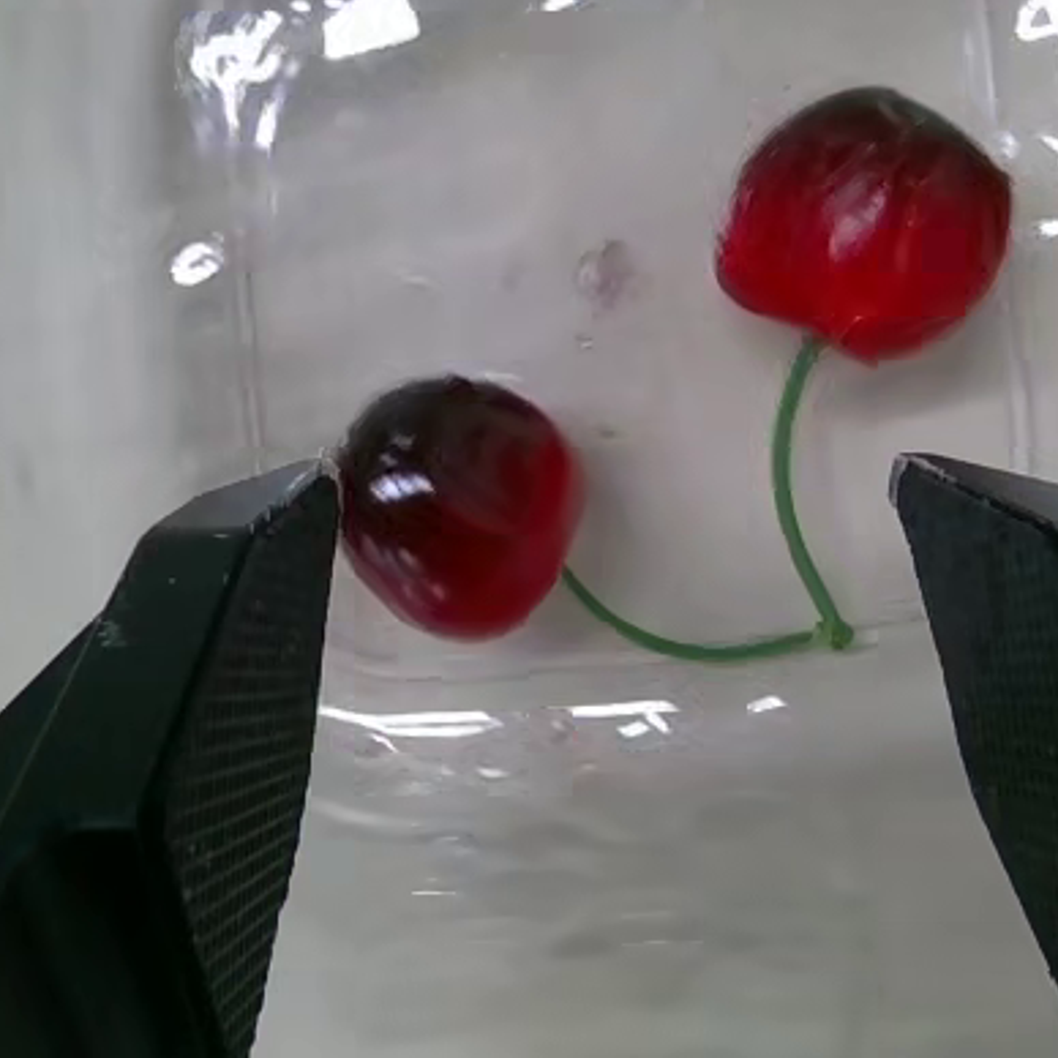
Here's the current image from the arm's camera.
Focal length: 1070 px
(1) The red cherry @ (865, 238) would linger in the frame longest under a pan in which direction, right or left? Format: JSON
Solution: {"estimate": "right"}
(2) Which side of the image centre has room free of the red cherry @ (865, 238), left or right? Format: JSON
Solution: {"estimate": "left"}
